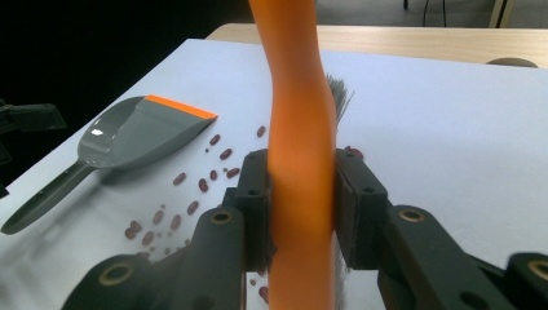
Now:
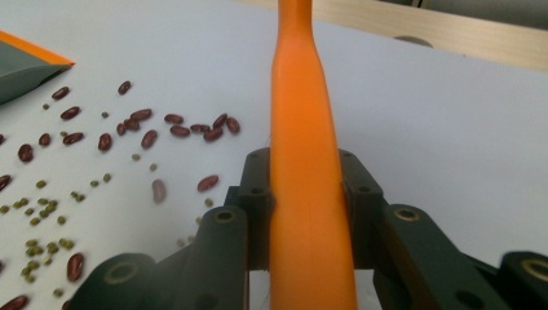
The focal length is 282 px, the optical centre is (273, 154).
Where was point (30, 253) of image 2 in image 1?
hidden
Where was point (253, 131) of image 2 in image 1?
[374, 157]
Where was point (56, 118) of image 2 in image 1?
[216, 158]
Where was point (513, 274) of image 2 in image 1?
on the gripper
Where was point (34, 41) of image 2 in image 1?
[185, 103]
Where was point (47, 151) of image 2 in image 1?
[216, 183]
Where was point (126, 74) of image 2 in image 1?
[260, 120]
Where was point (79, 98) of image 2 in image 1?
[229, 142]
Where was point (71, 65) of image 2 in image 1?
[216, 117]
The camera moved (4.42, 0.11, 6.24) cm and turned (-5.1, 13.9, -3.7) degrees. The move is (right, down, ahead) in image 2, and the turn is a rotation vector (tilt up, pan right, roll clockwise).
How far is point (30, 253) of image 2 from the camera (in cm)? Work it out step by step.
In image 1: hidden, so can't triangulate
Depth ~ 16.7 cm
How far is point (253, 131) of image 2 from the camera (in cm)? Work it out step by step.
In image 1: (374, 157)
Lens distortion: small
With the camera's turn undone = (374, 157) rotated by (5.1, -13.9, 3.7) degrees = (302, 136)
Parallax in x = 302 - 253 = 49 px
Pixels from centre = 302 - 273 = 29 px
Depth = (focal length * move right - pixels from centre * move ahead) / parallax = (282 * 4.42 - 29 * 6.24) / 49 = (1246.44 - 180.96) / 49 = 1065.48 / 49 = 21.7 cm
